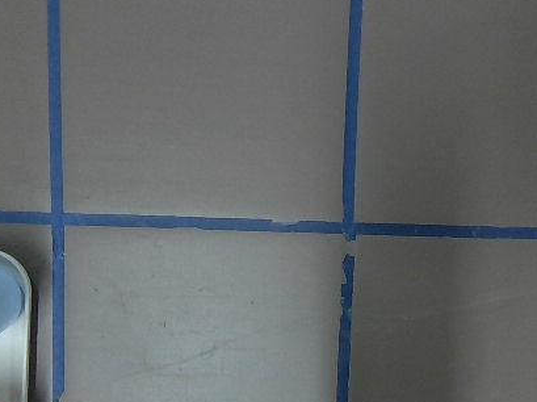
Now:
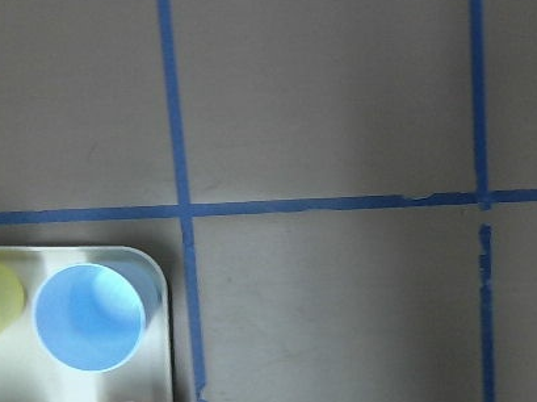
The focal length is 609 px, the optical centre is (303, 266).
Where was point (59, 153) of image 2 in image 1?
out of view
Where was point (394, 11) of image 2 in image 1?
[272, 45]
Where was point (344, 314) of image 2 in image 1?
[206, 332]
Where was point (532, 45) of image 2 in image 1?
[401, 89]
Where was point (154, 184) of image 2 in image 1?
[29, 190]
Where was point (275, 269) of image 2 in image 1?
[141, 283]
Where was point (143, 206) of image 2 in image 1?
[16, 210]
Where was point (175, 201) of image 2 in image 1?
[48, 209]
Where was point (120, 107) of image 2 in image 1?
[0, 111]
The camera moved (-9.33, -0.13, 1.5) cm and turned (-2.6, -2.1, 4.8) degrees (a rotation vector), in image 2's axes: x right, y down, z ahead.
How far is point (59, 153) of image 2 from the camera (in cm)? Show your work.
Match in image 1: out of view, so can't triangulate
Depth ≈ 48.8 cm
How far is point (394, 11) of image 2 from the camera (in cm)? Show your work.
Match in image 1: (272, 45)
Lens distortion: small
With the camera's turn undone = (272, 45) rotated by (2.6, 2.1, -4.8) degrees = (274, 16)
Parallax in x = 274 - 394 = -120 px
Pixels from centre = 274 - 303 = -29 px
Depth = (focal length · move right - pixels from centre · move ahead) / parallax = (609 · (-9.33) - (-29) · 1.5) / (-120) = (-5681.97 - (-43.5)) / (-120) = -5638.47 / (-120) = 47.0 cm
